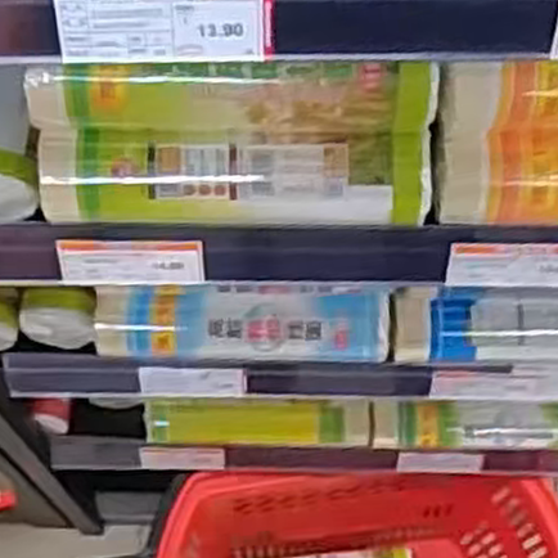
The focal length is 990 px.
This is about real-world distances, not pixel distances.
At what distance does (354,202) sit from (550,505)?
66.4 cm

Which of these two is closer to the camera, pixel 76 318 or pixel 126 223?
pixel 126 223

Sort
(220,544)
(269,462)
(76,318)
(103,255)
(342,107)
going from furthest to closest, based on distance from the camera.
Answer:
(220,544) → (269,462) → (76,318) → (103,255) → (342,107)

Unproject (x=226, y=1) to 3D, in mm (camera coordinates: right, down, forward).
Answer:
(-23, -120, 423)

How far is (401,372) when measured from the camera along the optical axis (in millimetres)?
857

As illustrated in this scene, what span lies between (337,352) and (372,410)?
0.796 feet

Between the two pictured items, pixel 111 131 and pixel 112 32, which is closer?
pixel 112 32

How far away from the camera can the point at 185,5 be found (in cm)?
42.4

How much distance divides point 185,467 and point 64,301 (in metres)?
0.381

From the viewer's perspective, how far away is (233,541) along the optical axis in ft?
4.230

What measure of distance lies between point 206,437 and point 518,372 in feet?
1.227

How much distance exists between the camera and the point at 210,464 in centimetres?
114.0

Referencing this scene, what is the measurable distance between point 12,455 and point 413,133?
648mm

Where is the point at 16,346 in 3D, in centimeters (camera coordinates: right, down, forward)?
(-23.0, 5.9, 85.9)

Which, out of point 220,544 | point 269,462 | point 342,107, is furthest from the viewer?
point 220,544

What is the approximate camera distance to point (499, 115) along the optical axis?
1.916 feet

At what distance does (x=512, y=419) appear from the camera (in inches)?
41.76

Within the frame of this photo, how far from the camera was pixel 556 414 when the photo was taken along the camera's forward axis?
3.496 feet

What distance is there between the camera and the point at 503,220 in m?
0.612

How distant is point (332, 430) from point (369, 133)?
52.8 centimetres

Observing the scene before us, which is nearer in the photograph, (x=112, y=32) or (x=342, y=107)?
(x=112, y=32)

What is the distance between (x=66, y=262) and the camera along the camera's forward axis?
0.654 meters

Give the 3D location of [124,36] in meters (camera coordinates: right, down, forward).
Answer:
(-0.069, -0.108, 0.433)
